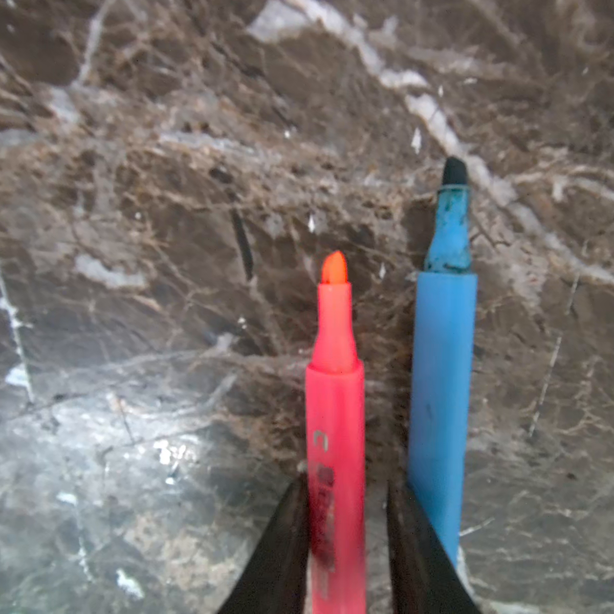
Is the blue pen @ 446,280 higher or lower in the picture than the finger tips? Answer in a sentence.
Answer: In the picture, the blue pen @ 446,280 appears higher than the finger tips.
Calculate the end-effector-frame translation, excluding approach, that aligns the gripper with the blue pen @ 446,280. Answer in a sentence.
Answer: Getting the TCP in line with the blue pen @ 446,280 takes 0.9 inches right and 2.2 inches up.
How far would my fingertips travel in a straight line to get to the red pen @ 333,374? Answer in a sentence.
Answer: The red pen @ 333,374 is located 1.5 inches from the end effector's fingertips.
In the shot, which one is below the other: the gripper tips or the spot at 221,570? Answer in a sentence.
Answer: The spot at 221,570 appears below the gripper tips in the shot.
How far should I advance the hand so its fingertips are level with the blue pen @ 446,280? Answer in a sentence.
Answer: Along the gripper's pointing direction, the blue pen @ 446,280 lies ahead of the fingertips by 0.5 inches.
